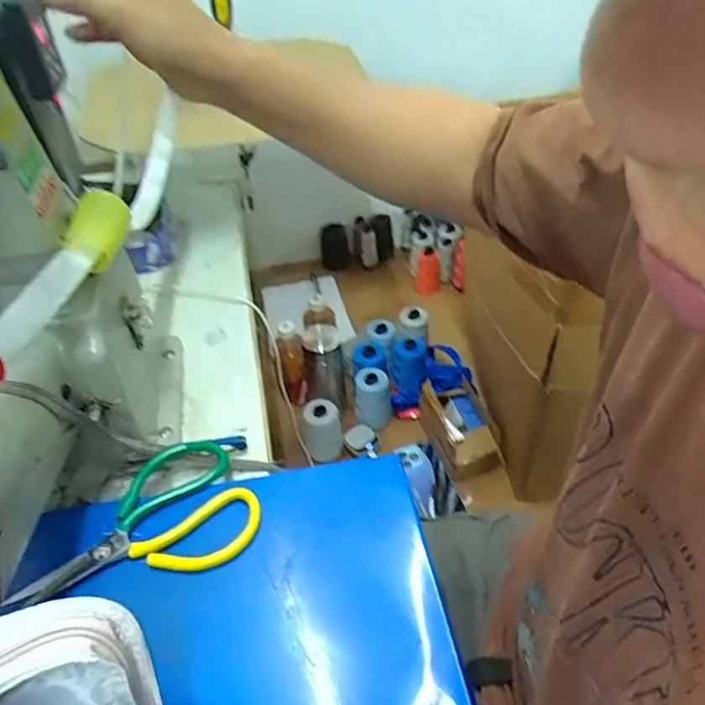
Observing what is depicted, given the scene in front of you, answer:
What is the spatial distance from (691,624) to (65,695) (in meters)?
0.27

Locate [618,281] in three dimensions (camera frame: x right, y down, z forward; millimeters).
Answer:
(160, -42, 331)

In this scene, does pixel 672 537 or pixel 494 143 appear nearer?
pixel 672 537

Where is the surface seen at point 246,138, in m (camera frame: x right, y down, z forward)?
(-0.134, -0.270, 0.696)

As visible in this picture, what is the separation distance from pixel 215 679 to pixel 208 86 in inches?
16.83

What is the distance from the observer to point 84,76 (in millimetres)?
495

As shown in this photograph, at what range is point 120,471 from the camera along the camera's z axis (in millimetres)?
518

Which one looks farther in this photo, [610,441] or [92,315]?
[92,315]

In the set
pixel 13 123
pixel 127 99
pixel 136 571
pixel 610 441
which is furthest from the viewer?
pixel 127 99

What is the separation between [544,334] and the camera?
88.5 centimetres

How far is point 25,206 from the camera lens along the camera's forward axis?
0.40 m

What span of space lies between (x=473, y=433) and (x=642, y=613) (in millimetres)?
686

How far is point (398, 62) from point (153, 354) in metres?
0.42

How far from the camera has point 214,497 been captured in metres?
0.47

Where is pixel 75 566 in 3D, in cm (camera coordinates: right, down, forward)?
(-21.7, 16.8, 43.4)

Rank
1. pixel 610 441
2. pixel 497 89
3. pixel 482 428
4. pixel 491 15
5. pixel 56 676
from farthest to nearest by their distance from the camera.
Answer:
pixel 482 428, pixel 497 89, pixel 491 15, pixel 610 441, pixel 56 676

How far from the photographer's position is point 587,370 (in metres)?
0.68

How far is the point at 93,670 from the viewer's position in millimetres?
239

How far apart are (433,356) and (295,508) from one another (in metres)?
0.73

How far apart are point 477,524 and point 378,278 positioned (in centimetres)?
93.1

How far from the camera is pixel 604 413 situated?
1.045 feet

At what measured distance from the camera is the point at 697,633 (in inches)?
9.27

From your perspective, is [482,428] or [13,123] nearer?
[13,123]
